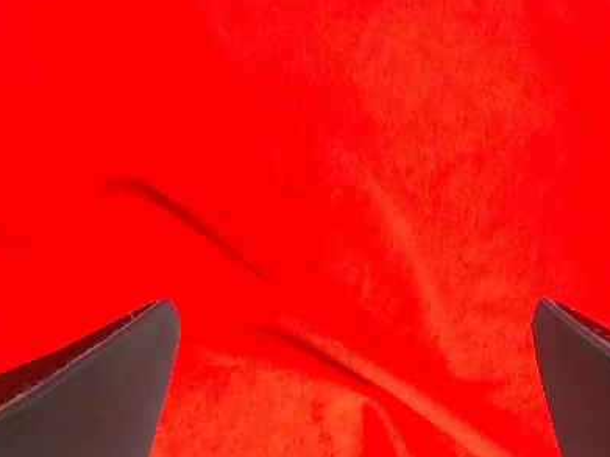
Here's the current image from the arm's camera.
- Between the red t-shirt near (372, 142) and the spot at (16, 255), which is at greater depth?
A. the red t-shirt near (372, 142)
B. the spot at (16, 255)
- A. the red t-shirt near (372, 142)
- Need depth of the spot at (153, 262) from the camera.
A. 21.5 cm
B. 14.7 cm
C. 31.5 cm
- A. 21.5 cm
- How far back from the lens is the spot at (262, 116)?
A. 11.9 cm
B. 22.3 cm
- B. 22.3 cm
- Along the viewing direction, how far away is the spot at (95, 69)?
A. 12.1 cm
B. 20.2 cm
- B. 20.2 cm
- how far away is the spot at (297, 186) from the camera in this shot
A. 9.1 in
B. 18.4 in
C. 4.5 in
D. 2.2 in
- A. 9.1 in
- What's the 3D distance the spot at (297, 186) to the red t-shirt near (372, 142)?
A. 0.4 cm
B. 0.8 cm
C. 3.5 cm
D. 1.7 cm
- C. 3.5 cm
